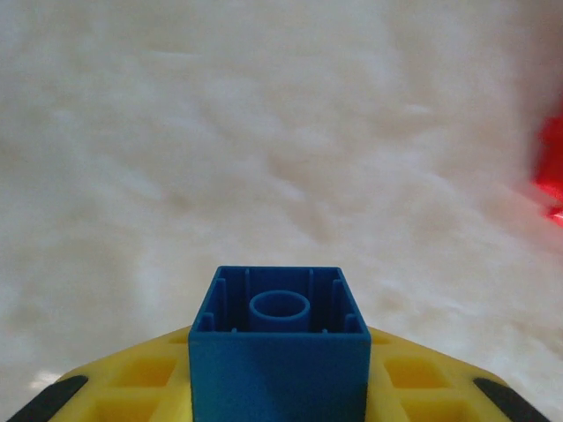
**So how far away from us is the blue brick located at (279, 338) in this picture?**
60 mm

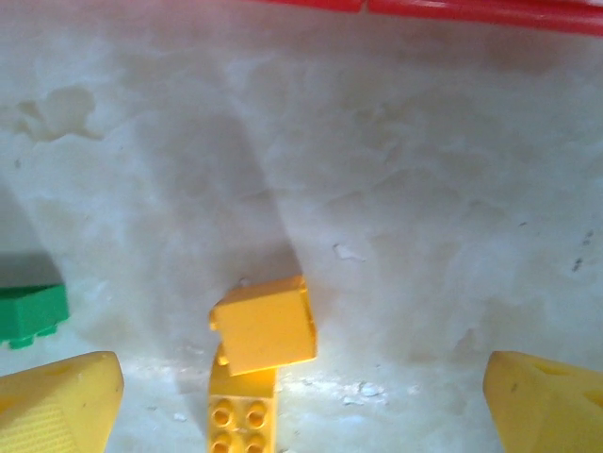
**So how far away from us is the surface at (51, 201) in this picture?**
190 mm

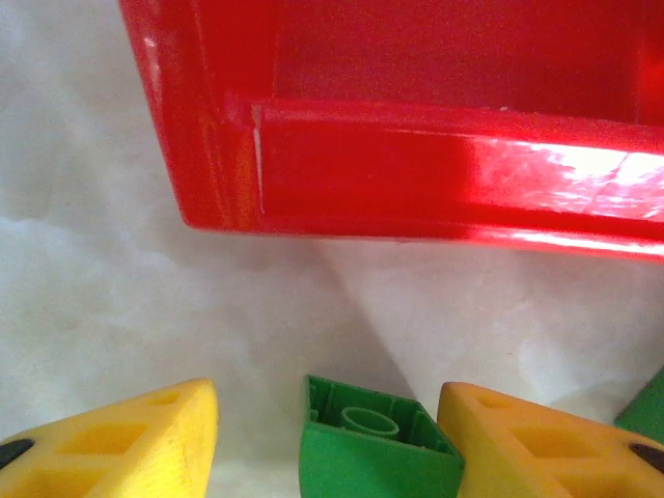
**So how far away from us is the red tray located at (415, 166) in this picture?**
67 mm

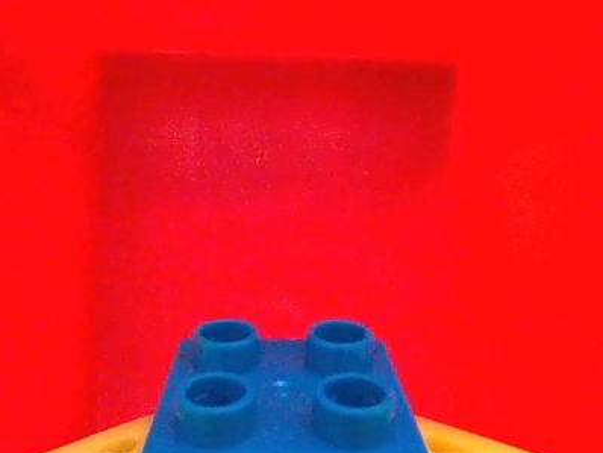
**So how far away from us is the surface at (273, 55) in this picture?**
160 mm

